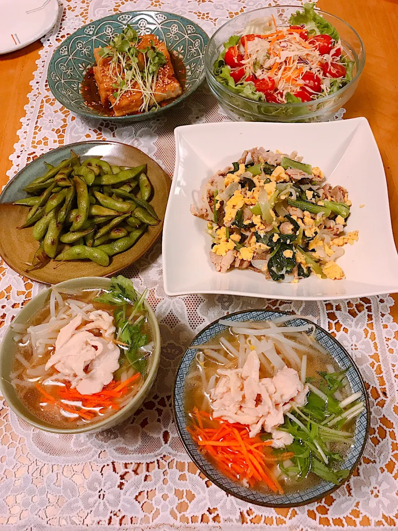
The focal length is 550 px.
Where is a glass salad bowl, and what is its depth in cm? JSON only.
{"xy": [287, 109], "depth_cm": 65.7}
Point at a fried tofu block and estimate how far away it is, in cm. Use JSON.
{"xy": [135, 95], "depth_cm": 74.0}
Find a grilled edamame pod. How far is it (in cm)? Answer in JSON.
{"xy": [84, 255], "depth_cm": 62.7}
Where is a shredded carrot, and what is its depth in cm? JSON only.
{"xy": [235, 449], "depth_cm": 48.9}
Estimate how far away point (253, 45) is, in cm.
72.1
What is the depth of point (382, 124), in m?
0.73
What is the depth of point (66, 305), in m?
0.56
